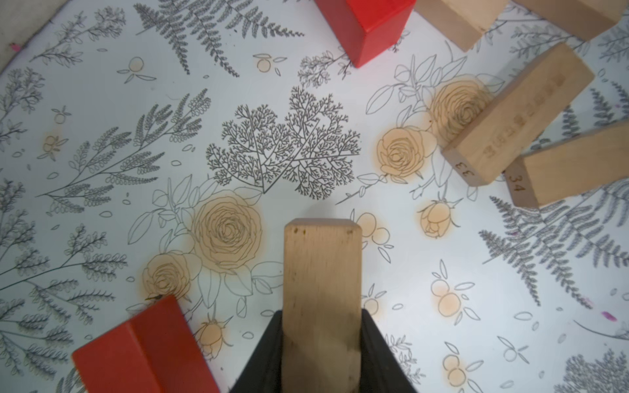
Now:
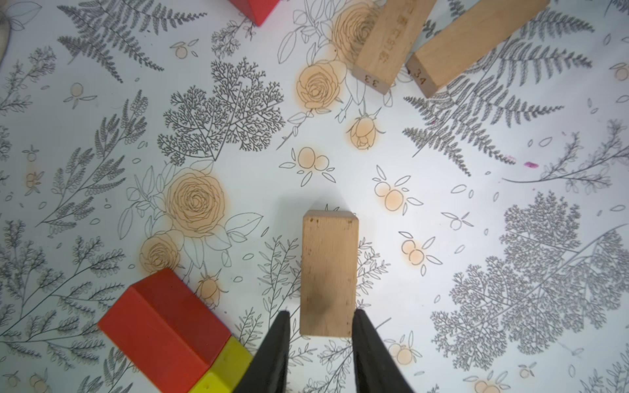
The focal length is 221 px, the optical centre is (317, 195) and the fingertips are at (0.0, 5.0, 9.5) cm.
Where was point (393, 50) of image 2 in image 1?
[501, 148]
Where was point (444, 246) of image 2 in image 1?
[491, 376]
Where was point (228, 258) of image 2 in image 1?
[244, 307]
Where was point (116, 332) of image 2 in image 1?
[91, 373]
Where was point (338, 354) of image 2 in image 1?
out of view
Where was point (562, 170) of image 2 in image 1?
out of view
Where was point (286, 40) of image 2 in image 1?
[380, 92]
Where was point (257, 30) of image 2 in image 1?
[353, 71]
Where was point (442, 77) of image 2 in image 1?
[547, 196]
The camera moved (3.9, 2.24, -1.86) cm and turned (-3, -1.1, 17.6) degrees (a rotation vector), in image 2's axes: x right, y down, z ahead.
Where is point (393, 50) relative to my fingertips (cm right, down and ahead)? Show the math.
In image 1: (501, 148)
Lens distortion: small
Corrected for the turn = (501, 148) rotated by (3, 1.1, -17.6) degrees = (486, 79)
Disparity in x = 486 - 393 = 93 px
Pixels from centre = 486 - 317 = 169 px
Depth = (focal length * move right - pixels from centre * move ahead) / disparity = (221 * 3.9 - 169 * (-1.86)) / 93 = (861.9 - (-314.34)) / 93 = 1176.24 / 93 = 12.6 cm
Right of the camera: about 4.4 cm
Down from the camera: about -7.7 cm
From the fingertips = (right, down, depth) - fingertips = (4.4, -7.7, 12.6) - (0.0, 5.0, 9.5) = (4.4, -12.7, 3.1) cm
Would closing now pinch that exact spot? no
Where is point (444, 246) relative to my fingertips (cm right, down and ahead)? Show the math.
In image 1: (491, 376)
Lens distortion: small
Corrected for the turn = (491, 376) rotated by (3, 1.1, -17.6) degrees = (536, 301)
Disparity in x = 536 - 444 = 92 px
Pixels from centre = 536 - 317 = 219 px
Depth = (focal length * move right - pixels from centre * move ahead) / disparity = (221 * 3.9 - 219 * (-1.86)) / 92 = (861.9 - (-407.34)) / 92 = 1269.24 / 92 = 13.8 cm
Right of the camera: about 7.9 cm
Down from the camera: about 3.0 cm
From the fingertips = (right, down, depth) - fingertips = (7.9, 3.0, 13.8) - (0.0, 5.0, 9.5) = (7.9, -2.0, 4.3) cm
Would closing now pinch that exact spot? no
